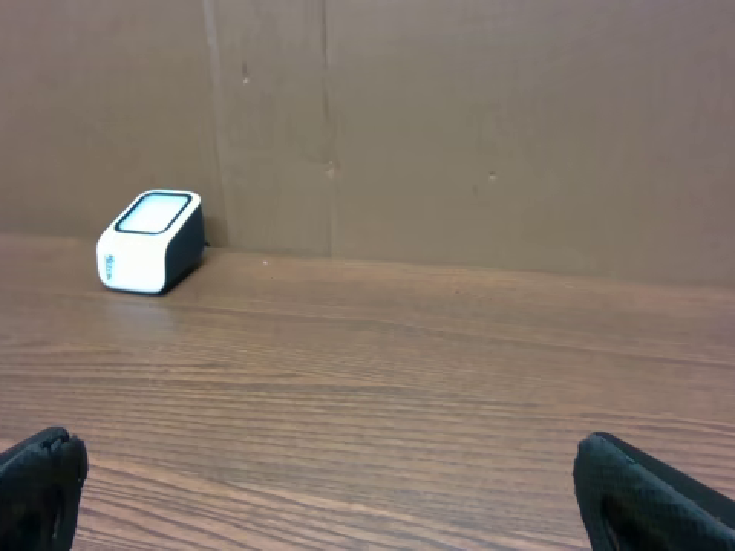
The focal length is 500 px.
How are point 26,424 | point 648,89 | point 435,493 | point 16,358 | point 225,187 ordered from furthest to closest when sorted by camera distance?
1. point 225,187
2. point 648,89
3. point 16,358
4. point 26,424
5. point 435,493

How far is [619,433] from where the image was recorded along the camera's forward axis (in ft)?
1.199

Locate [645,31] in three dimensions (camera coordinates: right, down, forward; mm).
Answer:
(268, -237, 491)

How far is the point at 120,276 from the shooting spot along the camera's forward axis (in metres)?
0.544

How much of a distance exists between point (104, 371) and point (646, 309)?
53.6 cm

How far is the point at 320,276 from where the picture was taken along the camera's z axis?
1.976 feet

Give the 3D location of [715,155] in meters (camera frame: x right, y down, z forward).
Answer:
(0.358, -0.124, 0.528)

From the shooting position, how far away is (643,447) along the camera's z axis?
35.3 centimetres

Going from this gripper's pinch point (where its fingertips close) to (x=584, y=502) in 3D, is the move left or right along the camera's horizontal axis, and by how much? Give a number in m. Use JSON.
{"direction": "right", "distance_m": 0.046}

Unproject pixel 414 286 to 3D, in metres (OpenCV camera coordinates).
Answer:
(0.053, 0.013, 0.578)

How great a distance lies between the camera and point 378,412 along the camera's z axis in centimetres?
38.2

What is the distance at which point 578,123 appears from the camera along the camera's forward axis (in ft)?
1.763

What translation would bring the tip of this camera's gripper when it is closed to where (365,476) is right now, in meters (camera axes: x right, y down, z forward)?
(0.004, 0.098, 0.231)

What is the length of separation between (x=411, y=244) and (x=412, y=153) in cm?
11.4

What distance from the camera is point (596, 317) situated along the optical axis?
51.7 centimetres

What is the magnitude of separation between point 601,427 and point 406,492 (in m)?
0.159

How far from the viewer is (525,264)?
0.618m

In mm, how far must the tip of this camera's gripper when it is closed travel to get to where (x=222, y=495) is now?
253

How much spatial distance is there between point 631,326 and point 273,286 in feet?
1.242

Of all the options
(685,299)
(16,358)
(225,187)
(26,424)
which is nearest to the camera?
(26,424)

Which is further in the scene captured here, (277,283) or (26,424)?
(277,283)

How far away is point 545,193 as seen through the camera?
57.6 centimetres

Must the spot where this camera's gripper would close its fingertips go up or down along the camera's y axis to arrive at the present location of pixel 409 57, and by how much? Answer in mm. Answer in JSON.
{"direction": "up", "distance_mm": 271}

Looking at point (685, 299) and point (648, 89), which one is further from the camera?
point (685, 299)

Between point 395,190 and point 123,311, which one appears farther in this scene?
point 395,190

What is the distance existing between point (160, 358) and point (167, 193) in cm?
24.8

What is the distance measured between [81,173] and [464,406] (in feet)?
2.043
